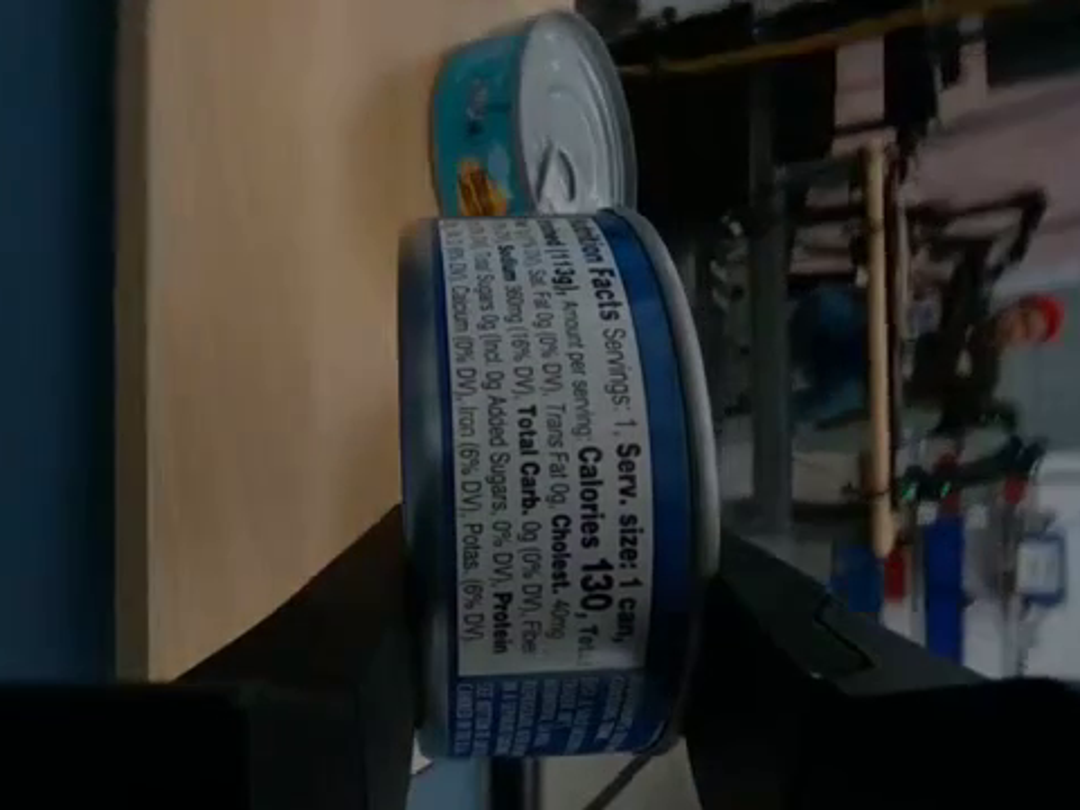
<question>How wide do my fingers need to spread to hold the blue-sided tin at pixel column 559, row 464?
(1) 7.3 centimetres
(2) 15.2 centimetres
(3) 31.7 centimetres
(4) 3.5 centimetres</question>
<answer>4</answer>
<question>What's your best estimate of how long the blue-sided tin at pixel column 559, row 464 is?
(1) 6.8 centimetres
(2) 4.2 centimetres</question>
<answer>1</answer>
<question>How far away from the viewer does the blue-sided tin at pixel column 559, row 464 sit?
(1) 2.1 centimetres
(2) 15.8 centimetres
(3) 4.1 centimetres
(4) 8.0 centimetres</question>
<answer>4</answer>
